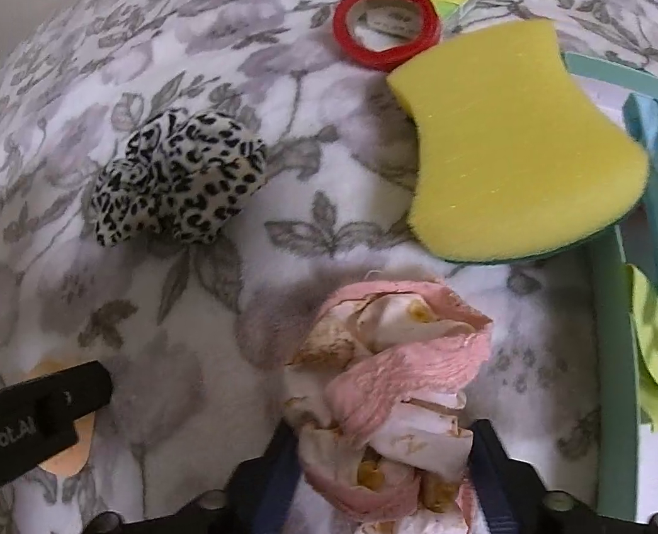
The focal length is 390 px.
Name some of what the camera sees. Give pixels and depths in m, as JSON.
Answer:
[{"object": "pink cloth", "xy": [397, 416], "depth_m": 0.090}]

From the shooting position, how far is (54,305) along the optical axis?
0.544 ft

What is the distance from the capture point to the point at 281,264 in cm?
15.0

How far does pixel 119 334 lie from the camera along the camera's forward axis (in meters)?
0.151

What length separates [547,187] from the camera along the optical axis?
0.322 ft

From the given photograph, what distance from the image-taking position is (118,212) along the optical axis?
0.502 feet

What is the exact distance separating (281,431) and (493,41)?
161 mm

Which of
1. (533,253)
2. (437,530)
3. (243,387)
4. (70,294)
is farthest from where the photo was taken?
(70,294)

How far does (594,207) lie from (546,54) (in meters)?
0.067

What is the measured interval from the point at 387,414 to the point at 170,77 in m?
0.247

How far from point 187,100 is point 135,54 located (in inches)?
3.53

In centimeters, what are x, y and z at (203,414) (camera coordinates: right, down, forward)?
(-4.8, 5.3, 13.0)

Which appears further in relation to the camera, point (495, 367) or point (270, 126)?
point (270, 126)

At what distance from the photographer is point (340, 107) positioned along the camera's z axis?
18.2cm

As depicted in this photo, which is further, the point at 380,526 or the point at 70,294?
the point at 70,294

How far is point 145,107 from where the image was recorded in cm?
21.5

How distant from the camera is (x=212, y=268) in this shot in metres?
0.155

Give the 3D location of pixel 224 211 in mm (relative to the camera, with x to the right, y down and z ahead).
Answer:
(-37, -20, 134)
